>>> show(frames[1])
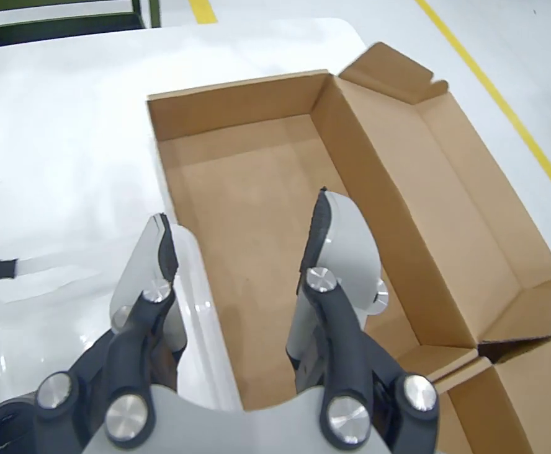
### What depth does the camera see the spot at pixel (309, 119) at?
I'd say 39.3 cm.

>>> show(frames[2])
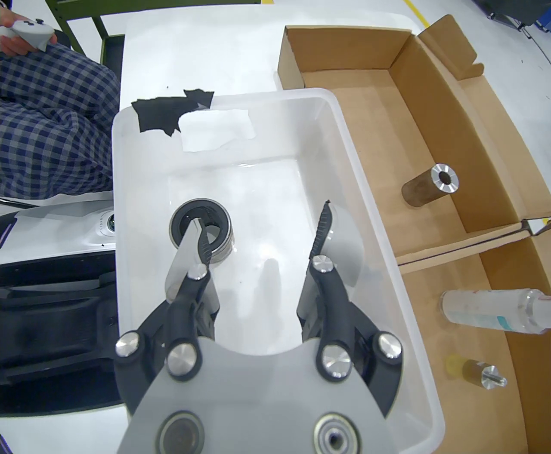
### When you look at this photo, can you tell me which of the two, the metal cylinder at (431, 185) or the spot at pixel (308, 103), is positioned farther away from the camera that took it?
The metal cylinder at (431, 185) is further away.

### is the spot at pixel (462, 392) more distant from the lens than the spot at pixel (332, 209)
yes

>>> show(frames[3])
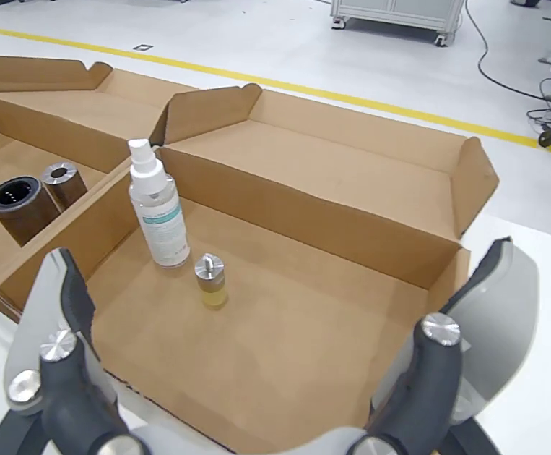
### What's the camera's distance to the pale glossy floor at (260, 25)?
Maybe 297.0 cm.

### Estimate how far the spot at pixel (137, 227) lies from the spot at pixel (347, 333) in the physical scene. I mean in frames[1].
Looks like 27.6 cm.

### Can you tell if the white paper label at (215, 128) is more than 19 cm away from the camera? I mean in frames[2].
yes

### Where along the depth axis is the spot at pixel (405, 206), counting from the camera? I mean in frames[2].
That's 27.2 cm.

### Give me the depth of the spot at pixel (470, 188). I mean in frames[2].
I'd estimate 25.6 cm.

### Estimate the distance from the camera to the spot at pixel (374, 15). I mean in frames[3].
About 277.4 cm from the camera.

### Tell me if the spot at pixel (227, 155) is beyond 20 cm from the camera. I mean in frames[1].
yes

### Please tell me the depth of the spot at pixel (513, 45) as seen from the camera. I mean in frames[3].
Approximately 270.4 cm.

